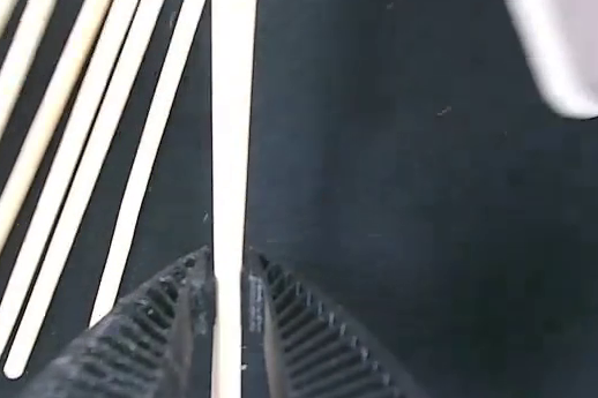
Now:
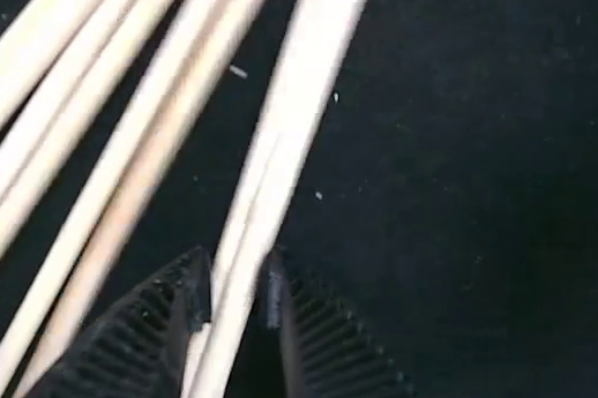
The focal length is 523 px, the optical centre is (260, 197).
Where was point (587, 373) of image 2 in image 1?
[397, 222]
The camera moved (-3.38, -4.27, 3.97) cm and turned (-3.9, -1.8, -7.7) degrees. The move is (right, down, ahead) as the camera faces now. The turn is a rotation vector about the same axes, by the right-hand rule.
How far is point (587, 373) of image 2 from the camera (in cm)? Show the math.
In image 1: (397, 222)
Lens distortion: small
Without the rotation = (397, 222) rotated by (3.9, 1.8, 7.7) degrees = (412, 206)
Parallax in x = 412 − 587 = -175 px
Pixels from centre = 412 − 260 = 152 px
Depth = (focal length × move right − pixels from centre × move ahead) ÷ parallax = (523 × (-3.38) − 152 × 3.97) ÷ (-175) = (-1767.74 − 603.44) ÷ (-175) = -2371.18 ÷ (-175) = 13.5 cm
